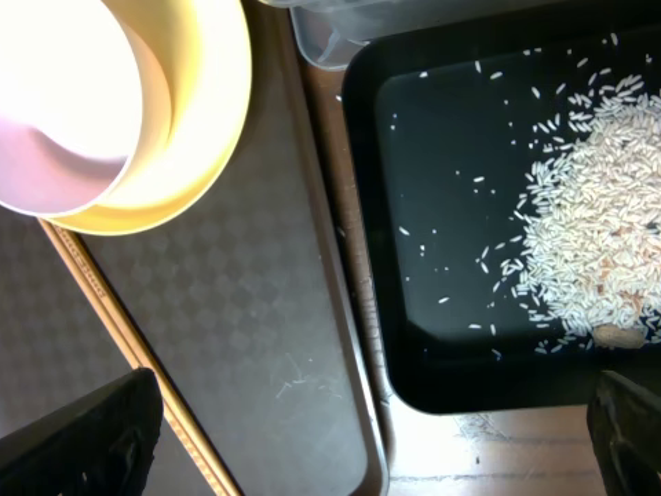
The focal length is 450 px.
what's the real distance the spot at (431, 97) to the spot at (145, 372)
Estimated: 0.201 m.
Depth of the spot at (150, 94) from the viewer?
About 0.232 m from the camera.
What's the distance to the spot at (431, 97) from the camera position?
That's 0.238 m.
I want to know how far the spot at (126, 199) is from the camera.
0.282 m or so.
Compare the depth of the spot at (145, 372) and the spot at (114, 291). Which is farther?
the spot at (114, 291)
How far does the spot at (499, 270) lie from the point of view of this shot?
Its depth is about 0.246 m.
